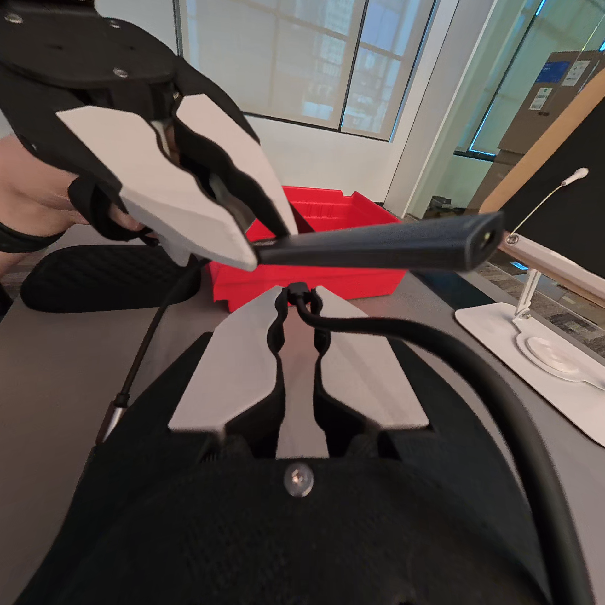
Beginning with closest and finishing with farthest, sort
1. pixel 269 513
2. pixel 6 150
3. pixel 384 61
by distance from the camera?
pixel 269 513, pixel 6 150, pixel 384 61

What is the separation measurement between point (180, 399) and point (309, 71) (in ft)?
10.405

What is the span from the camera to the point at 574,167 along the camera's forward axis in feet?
0.941

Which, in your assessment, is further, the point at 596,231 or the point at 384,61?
the point at 384,61

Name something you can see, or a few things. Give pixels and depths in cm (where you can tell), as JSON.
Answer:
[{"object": "USB-C cable", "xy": [409, 330]}, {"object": "hub", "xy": [376, 244], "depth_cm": 6.4}, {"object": "silver plug", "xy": [113, 419]}, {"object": "red bin", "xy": [314, 281]}, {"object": "white stand", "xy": [523, 347], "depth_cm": 36.4}]

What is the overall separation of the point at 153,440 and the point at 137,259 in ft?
1.165

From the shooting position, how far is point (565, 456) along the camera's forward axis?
0.830 feet

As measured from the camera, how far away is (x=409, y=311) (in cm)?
39.8

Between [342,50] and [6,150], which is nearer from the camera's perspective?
[6,150]

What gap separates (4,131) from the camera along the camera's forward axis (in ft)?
5.483

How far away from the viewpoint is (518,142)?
241.9 centimetres

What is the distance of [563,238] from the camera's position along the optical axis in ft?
0.918

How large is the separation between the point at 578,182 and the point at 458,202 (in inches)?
178.38

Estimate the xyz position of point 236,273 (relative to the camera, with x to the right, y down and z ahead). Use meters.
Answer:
(-0.072, -0.032, 0.275)

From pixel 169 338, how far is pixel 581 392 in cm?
50.6

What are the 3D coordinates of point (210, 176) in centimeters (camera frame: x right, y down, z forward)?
(-5.2, -7.1, 14.3)

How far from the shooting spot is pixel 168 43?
6.309 ft

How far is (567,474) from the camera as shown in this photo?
238mm
